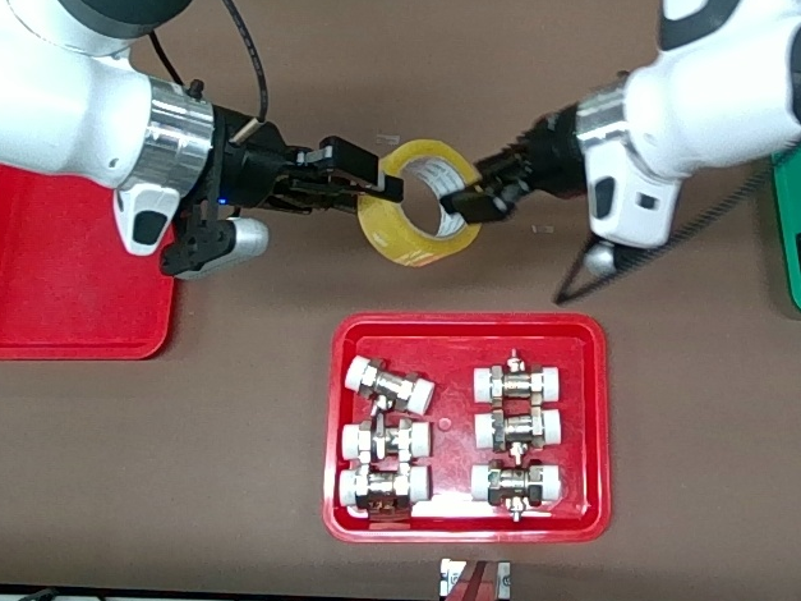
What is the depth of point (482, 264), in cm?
108.9
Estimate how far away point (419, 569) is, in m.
0.971
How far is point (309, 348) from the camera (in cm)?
105.5
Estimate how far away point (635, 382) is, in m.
1.043
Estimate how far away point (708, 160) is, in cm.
57.7
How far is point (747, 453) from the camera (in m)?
1.014
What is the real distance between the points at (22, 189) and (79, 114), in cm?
67.3
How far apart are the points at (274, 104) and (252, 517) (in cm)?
54.0
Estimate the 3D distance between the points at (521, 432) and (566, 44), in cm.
54.5
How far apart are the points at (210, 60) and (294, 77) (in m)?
0.124
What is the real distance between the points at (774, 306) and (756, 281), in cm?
3.8
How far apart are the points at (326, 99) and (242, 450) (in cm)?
47.8
